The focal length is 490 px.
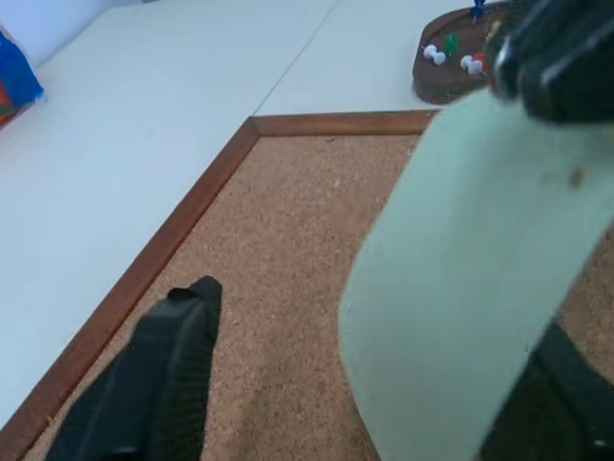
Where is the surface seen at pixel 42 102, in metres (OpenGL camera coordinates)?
(-0.281, 0.136, -0.508)

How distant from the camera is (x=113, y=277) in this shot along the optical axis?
250 millimetres

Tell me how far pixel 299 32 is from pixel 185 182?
7.83 inches

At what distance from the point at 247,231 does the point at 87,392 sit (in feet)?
0.504

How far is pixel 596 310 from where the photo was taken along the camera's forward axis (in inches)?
5.65

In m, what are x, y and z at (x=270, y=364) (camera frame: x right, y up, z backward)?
(-0.013, -0.046, -0.164)

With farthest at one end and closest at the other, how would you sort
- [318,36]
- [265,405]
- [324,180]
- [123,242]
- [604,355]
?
[318,36] → [123,242] → [324,180] → [265,405] → [604,355]

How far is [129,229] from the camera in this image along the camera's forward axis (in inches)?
10.97

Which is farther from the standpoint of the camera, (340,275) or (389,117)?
(389,117)

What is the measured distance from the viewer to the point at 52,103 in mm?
493

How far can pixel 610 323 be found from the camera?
0.139 m

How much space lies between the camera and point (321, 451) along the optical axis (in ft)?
0.448

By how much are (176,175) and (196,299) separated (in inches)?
9.08

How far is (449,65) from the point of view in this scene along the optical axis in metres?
0.270

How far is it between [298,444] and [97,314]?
4.54 inches

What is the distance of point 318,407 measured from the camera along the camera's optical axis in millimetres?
147

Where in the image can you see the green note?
[476,277]

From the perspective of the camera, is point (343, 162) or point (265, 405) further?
point (343, 162)
